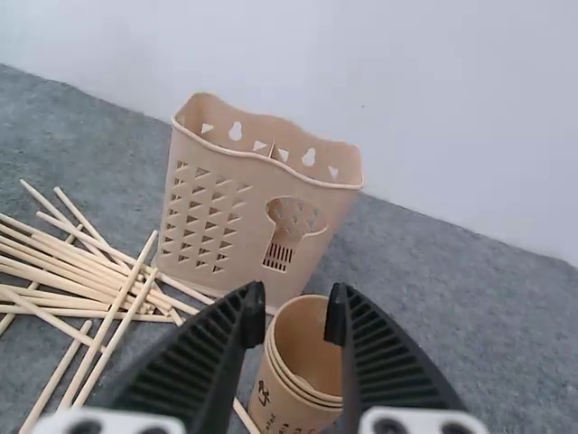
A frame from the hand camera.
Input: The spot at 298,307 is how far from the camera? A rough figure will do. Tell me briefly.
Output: Roughly 28 centimeters from the viewpoint.
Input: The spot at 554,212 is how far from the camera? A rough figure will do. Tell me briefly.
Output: Roughly 62 centimeters from the viewpoint.
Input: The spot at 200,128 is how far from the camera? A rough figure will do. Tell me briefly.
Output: Roughly 35 centimeters from the viewpoint.
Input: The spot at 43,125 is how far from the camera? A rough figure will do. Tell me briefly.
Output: Roughly 49 centimeters from the viewpoint.
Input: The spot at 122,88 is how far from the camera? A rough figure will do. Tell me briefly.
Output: Roughly 57 centimeters from the viewpoint.
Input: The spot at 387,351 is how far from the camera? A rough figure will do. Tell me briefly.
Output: Roughly 10 centimeters from the viewpoint.
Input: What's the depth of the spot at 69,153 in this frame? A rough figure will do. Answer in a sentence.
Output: That's 47 centimeters.
